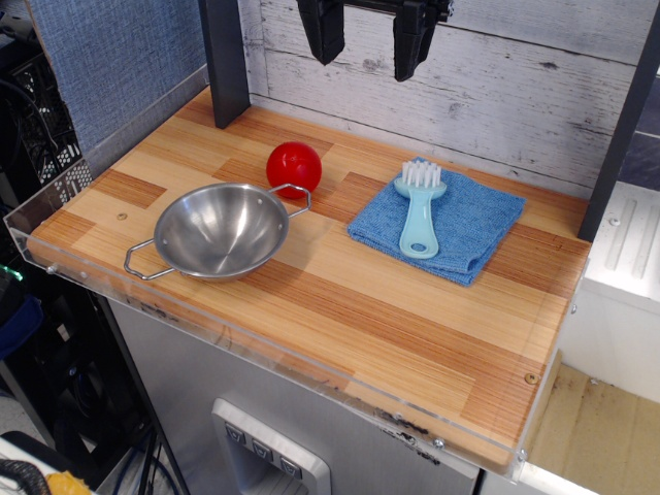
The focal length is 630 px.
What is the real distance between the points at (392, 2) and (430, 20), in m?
0.024
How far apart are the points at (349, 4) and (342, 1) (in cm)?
0.4
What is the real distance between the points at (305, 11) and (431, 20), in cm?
7.8
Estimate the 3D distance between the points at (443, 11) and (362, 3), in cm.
5.0
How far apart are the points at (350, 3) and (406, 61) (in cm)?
4.8
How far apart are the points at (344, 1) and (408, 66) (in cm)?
5.4
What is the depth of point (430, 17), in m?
0.348
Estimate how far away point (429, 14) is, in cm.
34.7
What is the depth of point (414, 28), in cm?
34.7
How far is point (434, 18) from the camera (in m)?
0.347
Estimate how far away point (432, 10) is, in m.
0.345
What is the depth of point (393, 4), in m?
0.354
